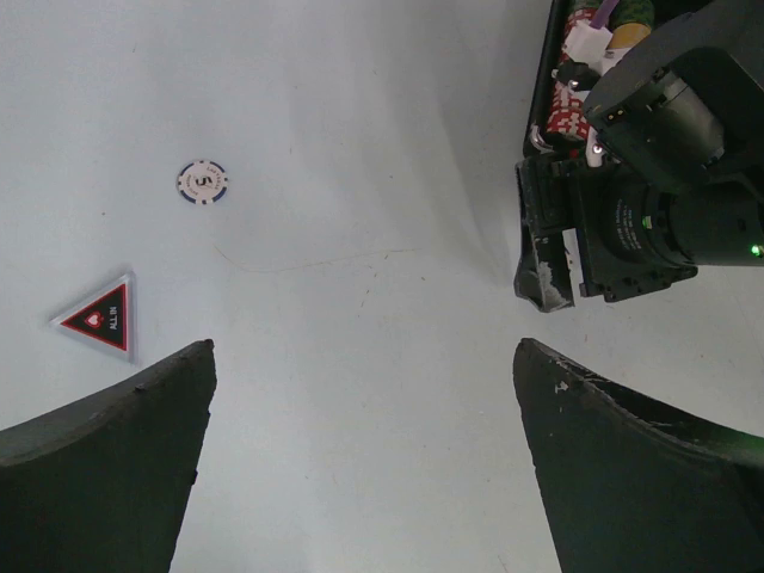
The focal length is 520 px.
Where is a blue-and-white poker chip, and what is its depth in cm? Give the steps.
Pixel: (204, 176)
Endpoints: (177, 182), (227, 182)
Span in pixels = 227 - 177 = 50 px
Actual span ≈ 4.1 cm
Distance = focal length * actual span / span in pixels = 520 * 4.1 / 50 = 42.6 cm
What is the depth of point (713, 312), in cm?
43.9
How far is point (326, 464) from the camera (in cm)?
36.8
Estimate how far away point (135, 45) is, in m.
0.463
